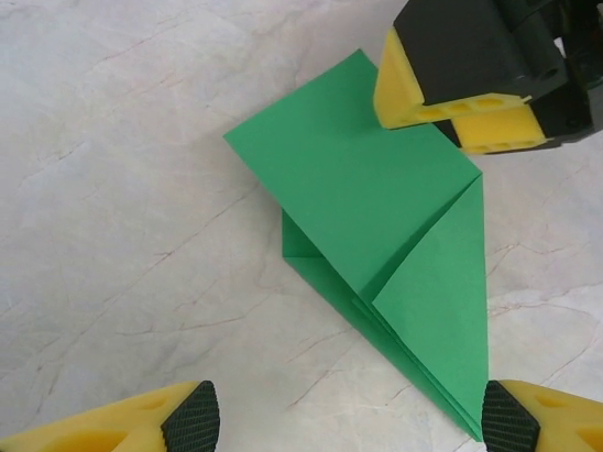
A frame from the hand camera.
jaw tips to the green paper at (364, 185) forward along the approach axis: 5 inches
